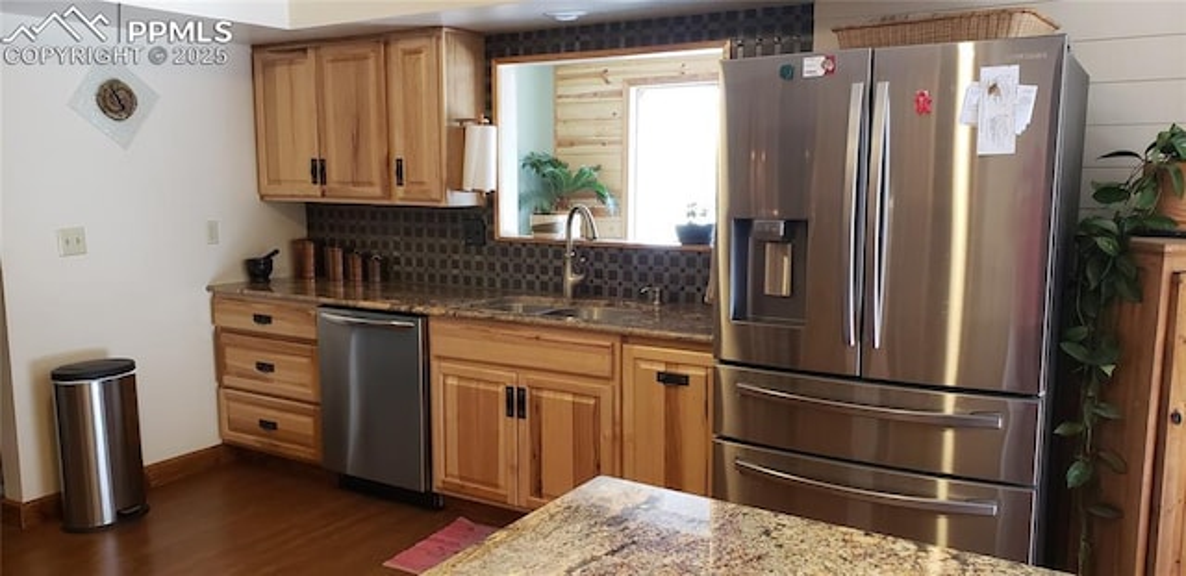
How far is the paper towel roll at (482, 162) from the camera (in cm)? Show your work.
Endpoints: (481, 123), (479, 192)
Actual size ≈ 28.6 cm
Size in the image = sqrt((481 - 479)^2 + (192 - 123)^2) = 69 px
Focal length ≈ 870 px
Distance from the camera = focal length * actual size / size in the image = 870 * 28.6 / 69 = 360.6 cm
